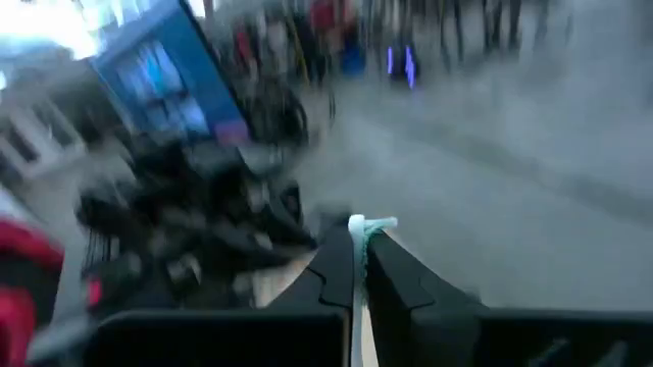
Operator: Let me know the depth of the spot at pixel (341, 37). Report lengths in meters. Reply in plain English.
Robot: The distance from the camera to the spot at pixel (341, 37) comes out to 5.46 meters.
Operator: Give me the range from the camera to the spot at pixel (241, 176). Report lengths in meters. Reply in plain English.
Robot: From the viewpoint of this photo, the spot at pixel (241, 176) is 0.35 meters away.
Operator: Depth to the spot at pixel (324, 138), please. Report lengths in meters. Reply in plain English.
Robot: The depth of the spot at pixel (324, 138) is 4.28 meters.
